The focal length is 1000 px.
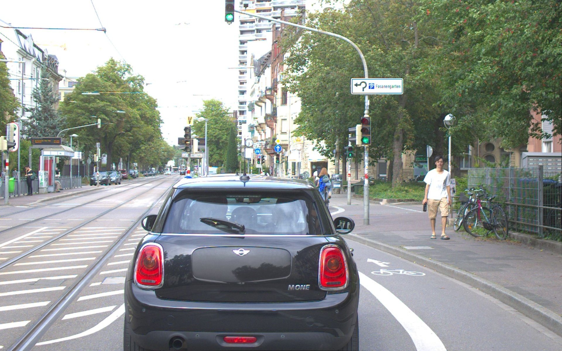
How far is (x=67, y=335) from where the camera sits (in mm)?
9398

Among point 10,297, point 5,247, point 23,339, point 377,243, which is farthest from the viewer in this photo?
point 377,243

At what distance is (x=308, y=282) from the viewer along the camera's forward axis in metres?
6.72

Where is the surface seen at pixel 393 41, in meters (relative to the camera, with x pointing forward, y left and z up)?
(50.07, -5.69, 6.44)

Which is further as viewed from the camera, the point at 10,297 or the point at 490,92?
the point at 490,92

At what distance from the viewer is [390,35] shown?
1962 inches

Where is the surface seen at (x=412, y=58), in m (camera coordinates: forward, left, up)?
(49.34, -6.58, 5.57)

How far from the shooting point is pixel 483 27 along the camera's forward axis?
1593 centimetres

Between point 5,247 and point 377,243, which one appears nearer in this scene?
point 5,247

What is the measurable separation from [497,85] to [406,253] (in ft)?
12.5

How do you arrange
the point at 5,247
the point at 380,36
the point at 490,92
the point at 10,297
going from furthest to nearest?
the point at 380,36 → the point at 5,247 → the point at 490,92 → the point at 10,297

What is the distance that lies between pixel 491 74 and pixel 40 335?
854 centimetres

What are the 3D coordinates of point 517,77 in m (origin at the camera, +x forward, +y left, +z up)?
(15.97, -3.80, 1.49)

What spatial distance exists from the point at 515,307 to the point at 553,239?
7.24 m

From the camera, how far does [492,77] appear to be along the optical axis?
50.3ft

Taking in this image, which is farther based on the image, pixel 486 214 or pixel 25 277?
pixel 486 214

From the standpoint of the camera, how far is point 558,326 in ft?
32.1

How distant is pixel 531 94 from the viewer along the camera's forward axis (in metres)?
16.0

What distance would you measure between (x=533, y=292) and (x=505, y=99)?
5226mm

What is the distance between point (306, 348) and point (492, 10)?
1009cm

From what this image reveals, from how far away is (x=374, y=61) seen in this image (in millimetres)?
48418

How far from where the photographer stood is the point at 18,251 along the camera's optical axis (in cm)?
1900

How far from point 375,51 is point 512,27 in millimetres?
31125
